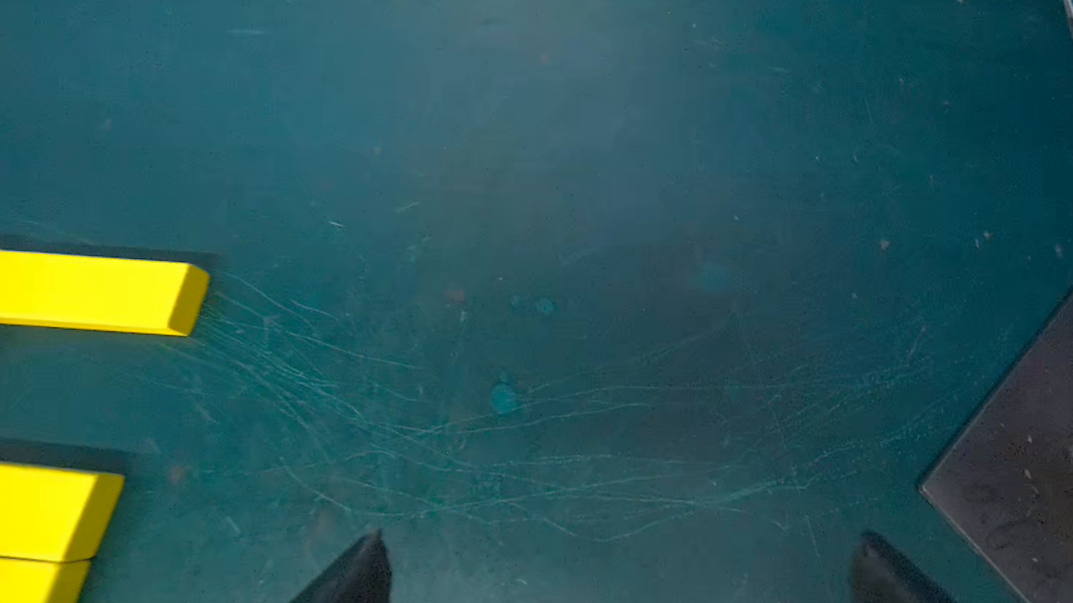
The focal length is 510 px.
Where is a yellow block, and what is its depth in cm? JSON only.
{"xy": [32, 290], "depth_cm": 23.4}
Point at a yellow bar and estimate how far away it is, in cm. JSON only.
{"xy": [7, 590], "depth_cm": 19.3}
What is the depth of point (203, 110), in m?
0.284
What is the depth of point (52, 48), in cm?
29.4
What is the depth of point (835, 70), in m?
0.317
